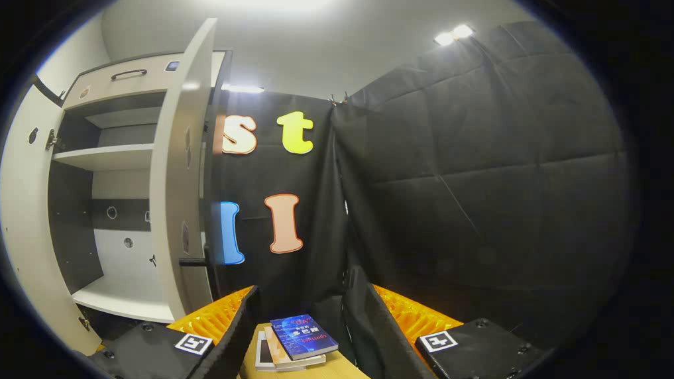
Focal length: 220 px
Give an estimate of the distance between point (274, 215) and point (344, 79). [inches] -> 43.2 inches
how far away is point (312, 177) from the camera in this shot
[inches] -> 41.7 inches
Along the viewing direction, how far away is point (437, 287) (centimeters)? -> 58.7 centimeters
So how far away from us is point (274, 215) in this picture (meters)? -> 0.903 meters
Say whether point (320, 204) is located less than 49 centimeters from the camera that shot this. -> no
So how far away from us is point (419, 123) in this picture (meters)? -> 0.702 meters
